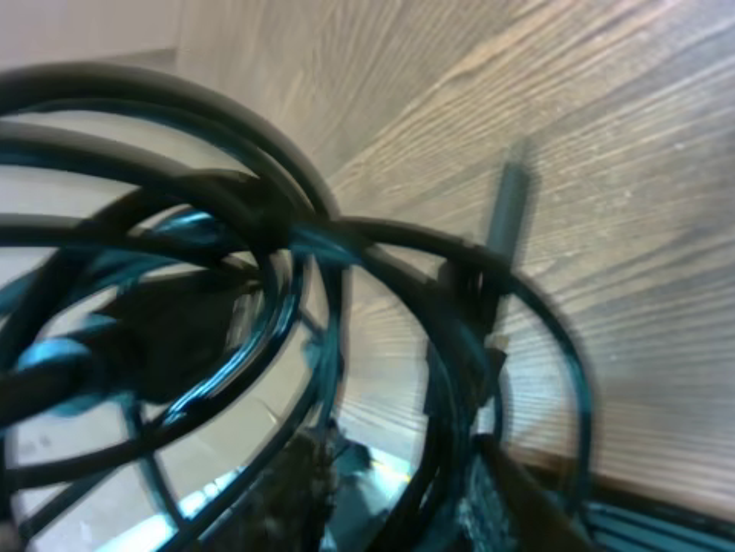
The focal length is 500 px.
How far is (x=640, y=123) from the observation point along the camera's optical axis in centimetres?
27.0

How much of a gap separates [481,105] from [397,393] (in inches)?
17.78

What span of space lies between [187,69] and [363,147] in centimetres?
55.6

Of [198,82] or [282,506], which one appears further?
[198,82]

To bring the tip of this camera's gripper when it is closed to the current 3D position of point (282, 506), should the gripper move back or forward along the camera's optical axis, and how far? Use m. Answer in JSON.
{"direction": "back", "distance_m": 0.028}

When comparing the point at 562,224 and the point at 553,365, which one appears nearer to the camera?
the point at 562,224

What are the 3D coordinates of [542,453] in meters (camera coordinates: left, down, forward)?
(-0.170, 0.171, 0.469)

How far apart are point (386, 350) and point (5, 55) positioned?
2.376 ft

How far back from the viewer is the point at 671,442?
33.6 centimetres

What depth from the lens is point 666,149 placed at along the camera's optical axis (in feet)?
0.86

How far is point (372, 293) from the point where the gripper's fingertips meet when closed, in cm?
55.2

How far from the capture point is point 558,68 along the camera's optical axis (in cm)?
30.1

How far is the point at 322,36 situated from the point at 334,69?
3.5 centimetres

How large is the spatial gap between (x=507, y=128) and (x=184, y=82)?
79.4 centimetres

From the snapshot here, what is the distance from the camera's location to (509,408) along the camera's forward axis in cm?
48.7

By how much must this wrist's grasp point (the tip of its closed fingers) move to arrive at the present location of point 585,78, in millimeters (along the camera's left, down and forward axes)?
(-124, -153, 193)

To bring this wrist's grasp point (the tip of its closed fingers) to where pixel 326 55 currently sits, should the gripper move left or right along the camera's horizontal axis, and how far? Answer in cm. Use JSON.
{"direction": "left", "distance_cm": 4.8}

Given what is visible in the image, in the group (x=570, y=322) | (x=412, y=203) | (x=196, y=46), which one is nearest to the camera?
(x=570, y=322)

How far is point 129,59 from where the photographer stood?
0.91 m

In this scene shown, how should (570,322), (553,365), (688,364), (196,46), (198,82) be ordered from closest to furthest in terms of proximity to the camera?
(688,364)
(570,322)
(553,365)
(196,46)
(198,82)

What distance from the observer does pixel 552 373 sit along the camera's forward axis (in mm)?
415

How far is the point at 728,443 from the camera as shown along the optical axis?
11.81 inches

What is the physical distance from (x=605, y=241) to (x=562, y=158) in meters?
0.06

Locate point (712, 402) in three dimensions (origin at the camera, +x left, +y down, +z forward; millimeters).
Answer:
(-220, 81, 299)

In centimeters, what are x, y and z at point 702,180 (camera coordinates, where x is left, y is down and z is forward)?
(-18.1, -5.2, 25.4)

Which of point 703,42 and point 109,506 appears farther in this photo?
point 109,506

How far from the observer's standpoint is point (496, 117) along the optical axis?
0.36 meters
